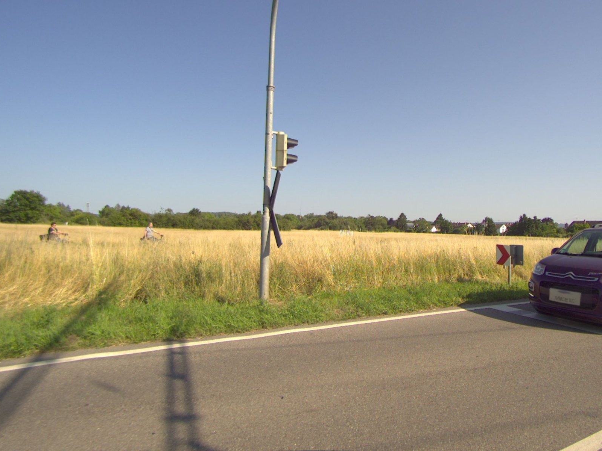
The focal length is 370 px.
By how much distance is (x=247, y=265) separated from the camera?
783 cm

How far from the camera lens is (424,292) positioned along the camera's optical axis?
7.43 meters

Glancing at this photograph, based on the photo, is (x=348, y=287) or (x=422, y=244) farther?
(x=422, y=244)

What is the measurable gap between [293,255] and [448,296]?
3.79 metres

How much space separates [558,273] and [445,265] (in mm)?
4159

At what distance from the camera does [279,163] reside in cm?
643

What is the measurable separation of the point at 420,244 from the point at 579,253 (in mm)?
4777

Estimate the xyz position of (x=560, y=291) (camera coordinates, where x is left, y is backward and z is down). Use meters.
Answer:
(-4.55, -6.29, 1.11)

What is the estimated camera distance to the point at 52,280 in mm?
6551

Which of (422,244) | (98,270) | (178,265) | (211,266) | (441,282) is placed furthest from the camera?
(422,244)

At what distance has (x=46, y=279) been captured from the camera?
6586mm

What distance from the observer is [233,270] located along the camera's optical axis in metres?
7.66

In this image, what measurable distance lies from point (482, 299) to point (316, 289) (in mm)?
3341

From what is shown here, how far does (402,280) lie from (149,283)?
541 centimetres

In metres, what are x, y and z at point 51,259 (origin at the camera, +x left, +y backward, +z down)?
(4.95, -7.58, 0.66)

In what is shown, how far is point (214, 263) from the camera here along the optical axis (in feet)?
25.0

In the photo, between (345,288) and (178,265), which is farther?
(345,288)

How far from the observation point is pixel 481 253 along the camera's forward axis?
1085cm

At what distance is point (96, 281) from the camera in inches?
249

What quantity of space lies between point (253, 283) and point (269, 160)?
8.30 ft

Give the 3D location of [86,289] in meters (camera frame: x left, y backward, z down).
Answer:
(3.46, -6.15, 1.00)

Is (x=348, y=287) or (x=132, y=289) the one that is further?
(x=348, y=287)

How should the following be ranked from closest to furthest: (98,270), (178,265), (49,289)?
1. (49,289)
2. (98,270)
3. (178,265)
